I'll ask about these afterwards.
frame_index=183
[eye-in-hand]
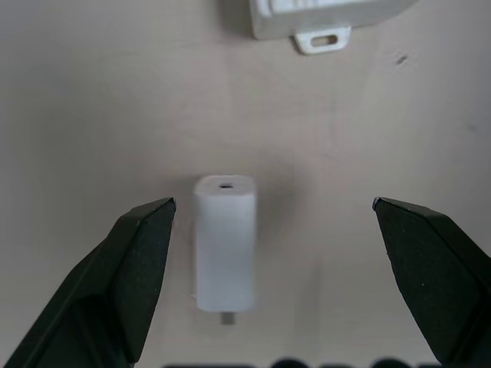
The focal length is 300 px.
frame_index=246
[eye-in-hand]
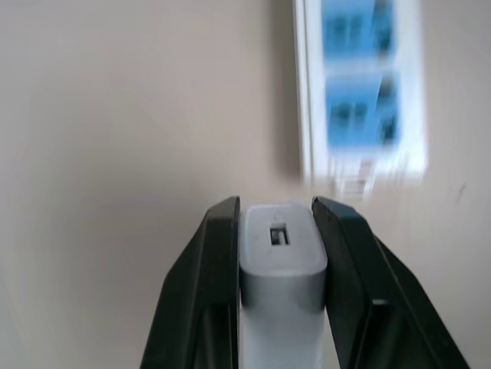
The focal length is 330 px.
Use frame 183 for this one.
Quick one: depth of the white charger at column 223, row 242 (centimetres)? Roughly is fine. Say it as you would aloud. Eleven centimetres.
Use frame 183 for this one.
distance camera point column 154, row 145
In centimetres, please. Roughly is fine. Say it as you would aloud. Thirteen centimetres.
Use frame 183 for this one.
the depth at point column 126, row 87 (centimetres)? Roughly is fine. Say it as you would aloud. Thirteen centimetres.
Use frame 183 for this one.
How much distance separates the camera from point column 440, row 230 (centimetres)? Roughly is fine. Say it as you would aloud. Seven centimetres.
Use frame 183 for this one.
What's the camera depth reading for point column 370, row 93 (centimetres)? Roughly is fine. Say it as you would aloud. Thirteen centimetres.
